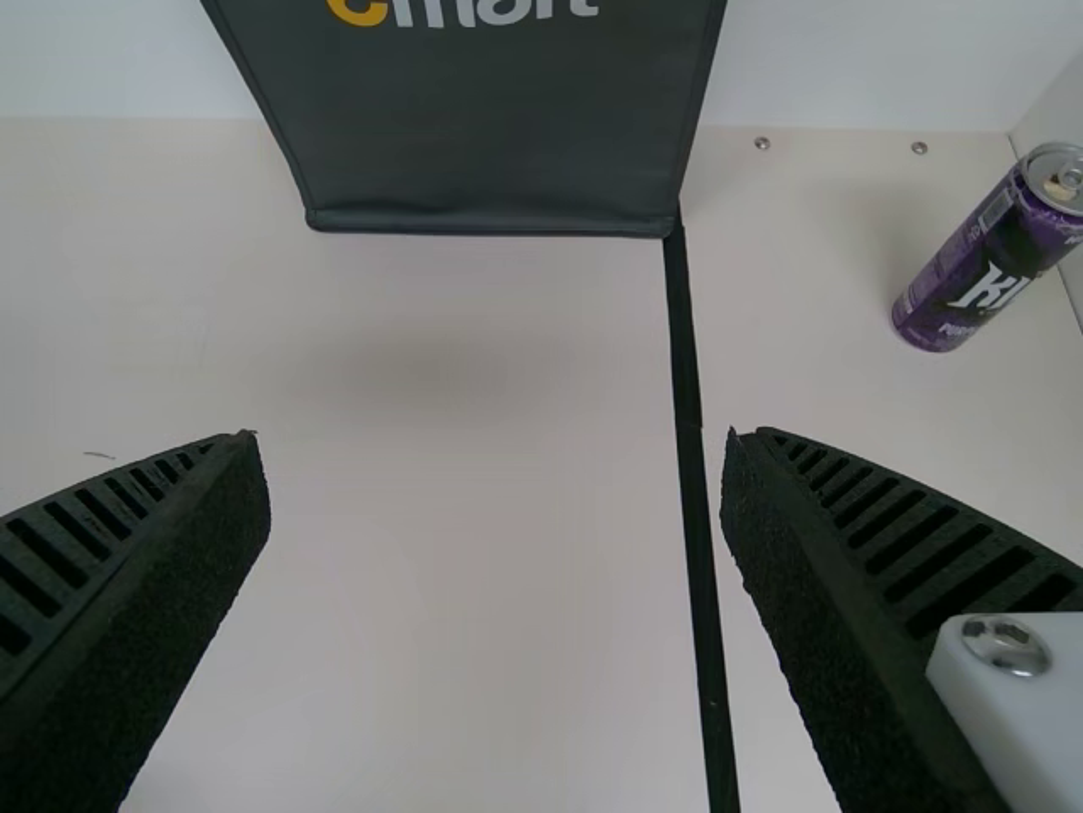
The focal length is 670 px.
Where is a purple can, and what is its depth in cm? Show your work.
Pixel: (1024, 227)
Opposite edges: (969, 219), (1031, 281)
Span in pixels = √((1031 − 969)² + (281 − 219)²) = 88 px
Actual span ≈ 5.3 cm
Distance = focal length × actual span / span in pixels = 670 × 5.3 / 88 = 40.4 cm
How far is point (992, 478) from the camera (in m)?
0.457
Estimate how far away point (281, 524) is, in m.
0.437
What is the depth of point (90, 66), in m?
0.547
